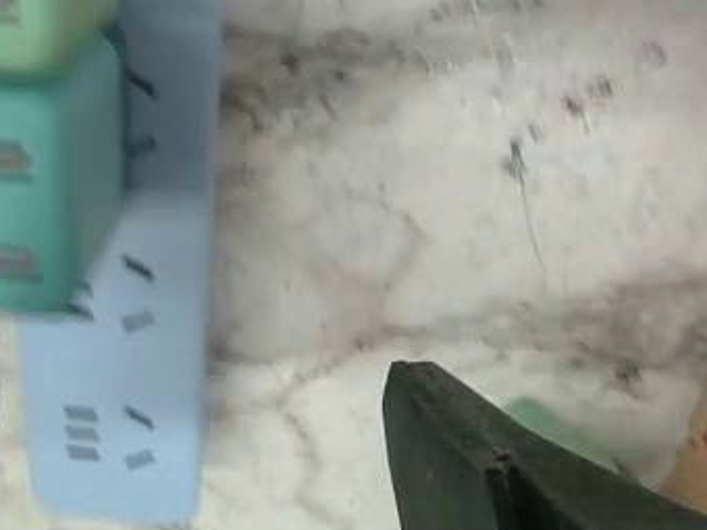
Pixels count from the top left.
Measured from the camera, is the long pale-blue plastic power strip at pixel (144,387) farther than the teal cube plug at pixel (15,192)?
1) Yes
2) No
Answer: 1)
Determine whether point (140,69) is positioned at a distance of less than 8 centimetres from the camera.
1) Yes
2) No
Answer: 2)
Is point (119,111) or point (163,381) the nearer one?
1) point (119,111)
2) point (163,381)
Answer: 1)
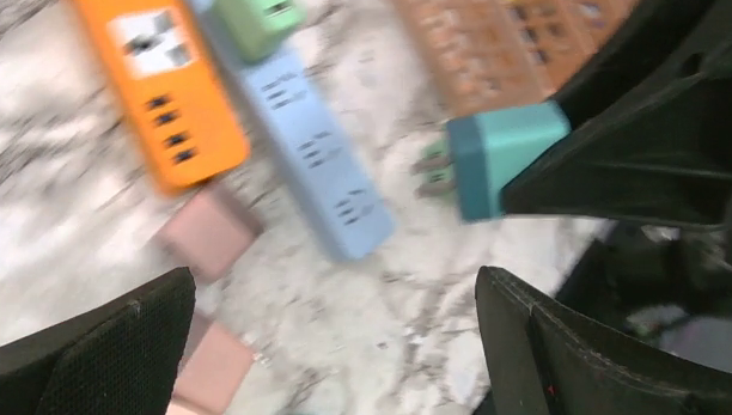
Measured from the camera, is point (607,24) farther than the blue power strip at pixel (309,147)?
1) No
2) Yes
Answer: 2)
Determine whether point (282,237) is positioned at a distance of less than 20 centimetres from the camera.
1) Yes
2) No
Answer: 2)
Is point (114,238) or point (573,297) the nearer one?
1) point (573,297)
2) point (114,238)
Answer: 2)
